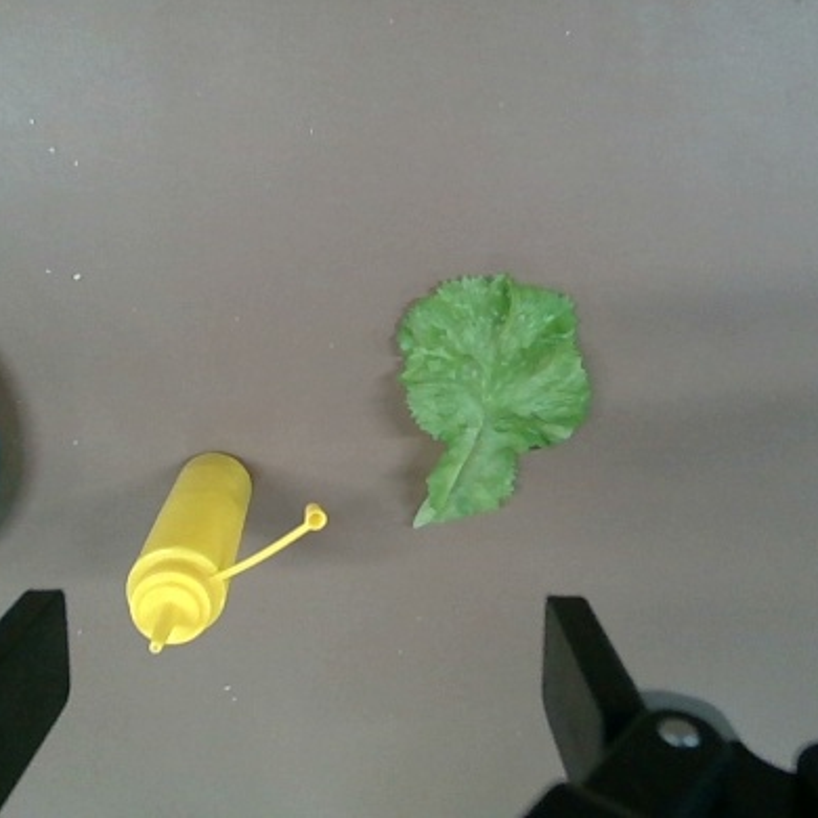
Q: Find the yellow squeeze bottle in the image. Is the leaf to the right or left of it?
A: right
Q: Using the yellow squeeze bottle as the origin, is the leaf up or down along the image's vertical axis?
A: up
